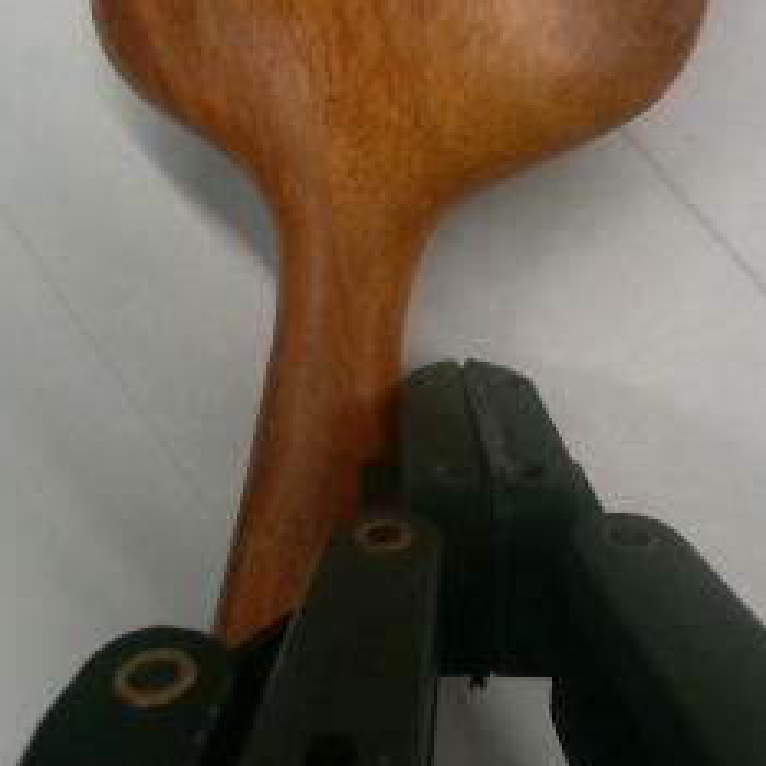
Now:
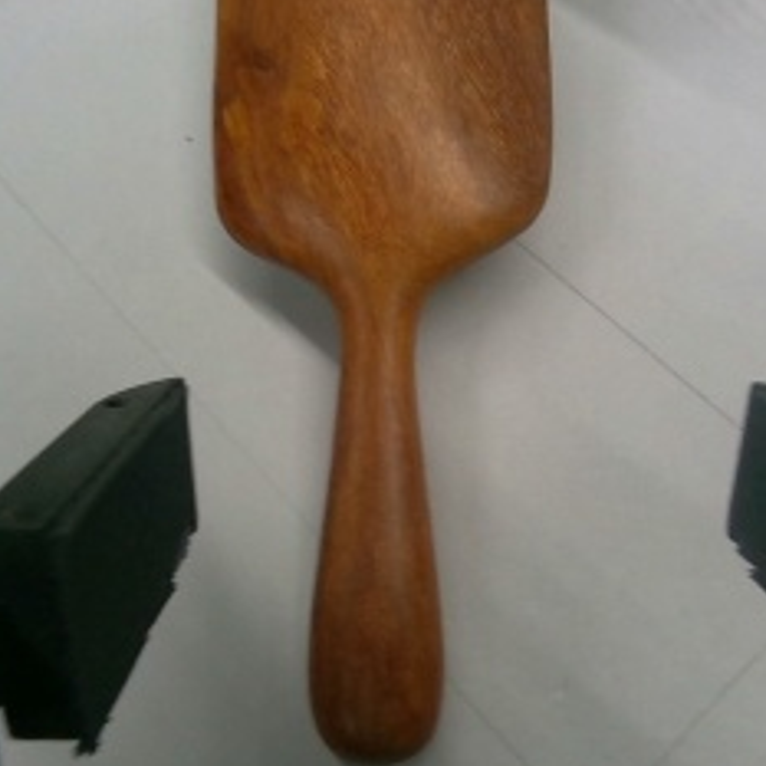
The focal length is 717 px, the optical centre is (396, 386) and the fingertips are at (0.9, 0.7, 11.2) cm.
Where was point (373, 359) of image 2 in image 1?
[326, 327]
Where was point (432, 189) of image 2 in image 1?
[472, 15]
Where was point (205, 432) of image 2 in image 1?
[93, 382]
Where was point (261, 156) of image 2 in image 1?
out of view
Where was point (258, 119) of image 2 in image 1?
out of view
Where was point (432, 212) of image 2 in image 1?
[466, 62]
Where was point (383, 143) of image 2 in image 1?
out of view
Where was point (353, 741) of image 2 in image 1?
out of view
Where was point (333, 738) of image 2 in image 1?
out of view
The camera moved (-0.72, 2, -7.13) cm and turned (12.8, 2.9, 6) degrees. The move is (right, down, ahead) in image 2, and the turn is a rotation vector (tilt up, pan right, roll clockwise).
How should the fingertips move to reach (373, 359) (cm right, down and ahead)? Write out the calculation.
Same point in image 1: (326, 327)
Lens distortion: small
Without the rotation = (326, 327) rotated by (-12.8, -2.9, -6) degrees = (291, 498)
Parallax in y = 498 - 359 = 139 px
Pixels from centre = 498 - 386 = 112 px
Depth = (focal length * move down - pixels from centre * move ahead) / parallax = (717 * 2 - 112 * (-7.13)) / 139 = (1434 - (-798.56)) / 139 = 2232.56 / 139 = 16.1 cm
Right of the camera = (x - centre x) * depth / focal length = (373 - 396) * 16.1 / 717 = -0.5 cm
Down from the camera = (y - centre y) * depth / focal length = (359 - 386) * 16.1 / 717 = -0.6 cm
Offset = (right, down, depth) - fingertips = (-0.5, -0.6, 16.1) - (0.9, 0.7, 11.2) = (-1.4, -1.3, 4.9) cm
Between the fingers? no
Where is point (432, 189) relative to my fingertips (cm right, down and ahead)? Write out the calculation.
Same point in image 1: (472, 15)
Lens distortion: small
Without the rotation = (472, 15) rotated by (-12.8, -2.9, -6) degrees = (403, 197)
Parallax in x = 403 - 432 = -29 px
Pixels from centre = 403 - 396 = 7 px
Depth = (focal length * move right - pixels from centre * move ahead) / parallax = (717 * (-0.72) - 7 * (-7.13)) / (-29) = (-516.24 - (-49.91)) / (-29) = -466.33 / (-29) = 16.1 cm
Right of the camera = (x - centre x) * depth / focal length = (432 - 396) * 16.1 / 717 = 0.8 cm
Down from the camera = (y - centre y) * depth / focal length = (189 - 386) * 16.1 / 717 = -4.4 cm
Offset = (right, down, depth) - fingertips = (0.8, -4.4, 16.1) - (0.9, 0.7, 11.2) = (-0.1, -5.1, 4.9) cm
Between the fingers? no
